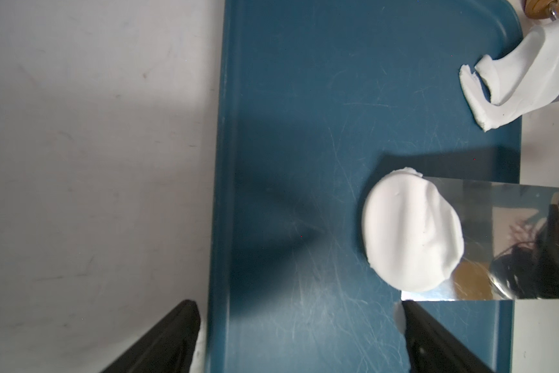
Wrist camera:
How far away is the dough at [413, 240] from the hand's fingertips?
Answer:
8 cm
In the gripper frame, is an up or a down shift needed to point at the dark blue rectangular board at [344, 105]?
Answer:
up
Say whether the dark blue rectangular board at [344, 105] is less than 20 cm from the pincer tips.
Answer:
yep
